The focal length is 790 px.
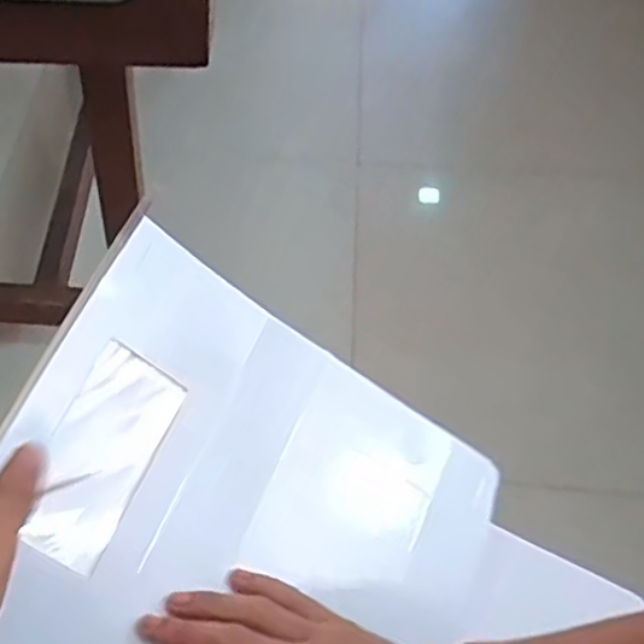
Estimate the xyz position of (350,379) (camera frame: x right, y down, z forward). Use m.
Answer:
(0.016, 0.039, 0.518)

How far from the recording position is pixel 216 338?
50.5 centimetres

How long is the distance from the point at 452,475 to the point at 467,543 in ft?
0.174

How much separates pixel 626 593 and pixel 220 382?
0.289 metres

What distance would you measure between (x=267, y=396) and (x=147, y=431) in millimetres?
105

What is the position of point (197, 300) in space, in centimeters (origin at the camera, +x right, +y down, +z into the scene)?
(-7.8, -1.2, 49.1)

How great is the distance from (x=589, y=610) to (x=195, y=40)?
688 mm

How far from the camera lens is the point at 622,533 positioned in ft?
5.056

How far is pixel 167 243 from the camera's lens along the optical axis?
47.0 cm

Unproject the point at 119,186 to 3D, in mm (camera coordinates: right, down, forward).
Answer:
(-296, -195, 1150)

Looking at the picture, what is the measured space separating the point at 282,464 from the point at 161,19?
1.779 feet

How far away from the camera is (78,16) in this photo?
33.79 inches

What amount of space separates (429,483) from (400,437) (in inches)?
1.59

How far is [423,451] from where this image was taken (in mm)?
541

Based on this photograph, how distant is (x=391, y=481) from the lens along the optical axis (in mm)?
555

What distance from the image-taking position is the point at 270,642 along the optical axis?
0.379 m

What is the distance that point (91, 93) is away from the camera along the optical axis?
1012mm

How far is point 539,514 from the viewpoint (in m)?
1.544
